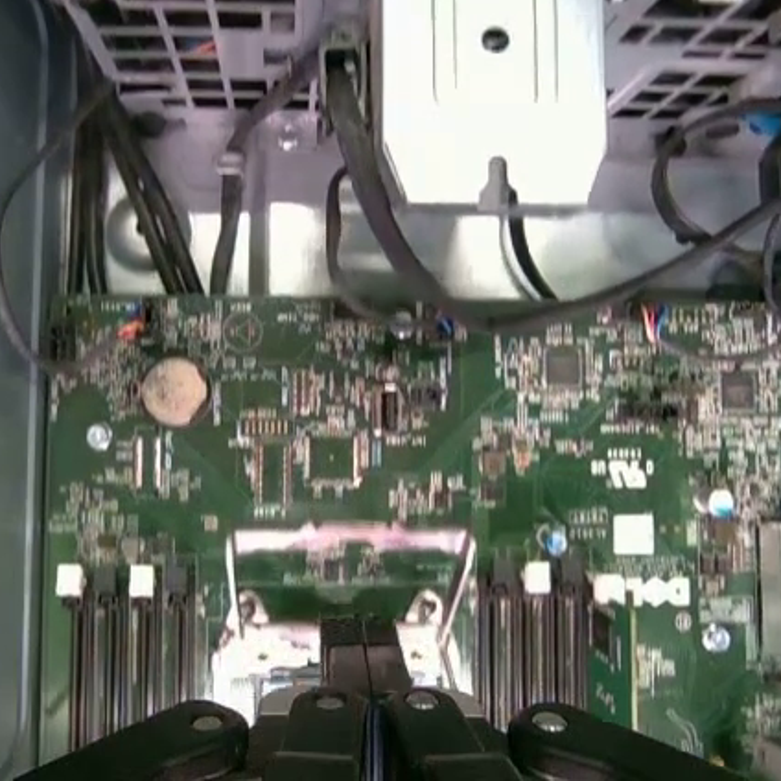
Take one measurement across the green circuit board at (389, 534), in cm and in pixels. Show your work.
Real span ~ 22.6 cm
Endpoints: (46, 525), (757, 544)
Span in the image = sqrt((757 - 46)**2 + (544 - 525)**2) = 711 px
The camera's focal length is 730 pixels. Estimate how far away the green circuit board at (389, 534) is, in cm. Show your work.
Distance = focal length * real span / span in the image = 730 * 22.6 / 711 = 23.2 cm
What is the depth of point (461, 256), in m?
0.249
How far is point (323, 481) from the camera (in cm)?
22.9
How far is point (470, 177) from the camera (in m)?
0.153
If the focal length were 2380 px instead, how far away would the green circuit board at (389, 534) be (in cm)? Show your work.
Distance = focal length * real span / span in the image = 2380 * 22.6 / 711 = 75.7 cm
